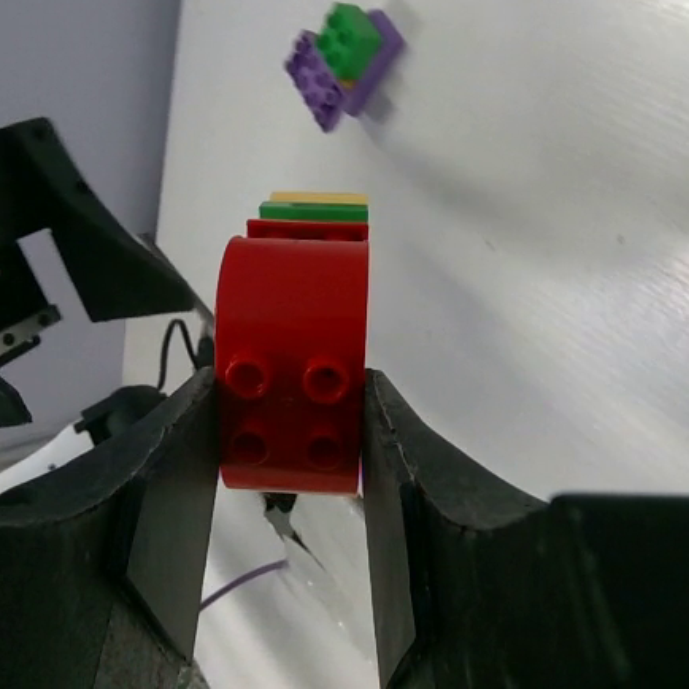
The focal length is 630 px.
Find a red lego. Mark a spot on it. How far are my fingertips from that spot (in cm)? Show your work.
Where the fingertips would meet: at (292, 382), depth: about 14.9 cm
Red lego: at (292, 296), depth: about 13.4 cm
Ahead = object depth - fingertip depth = 13.4 - 14.9 = -1.5 cm
Right of the fingertips: about 0.1 cm
Down from the fingertips: about -2.0 cm
Distance = sqrt(ahead^2 + right^2 + down^2) = sqrt((-1.5)^2 + 0.1^2 + (-2.0)^2) = 2.5 cm
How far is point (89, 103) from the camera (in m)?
0.665
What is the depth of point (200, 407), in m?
0.118
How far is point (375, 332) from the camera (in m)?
0.452
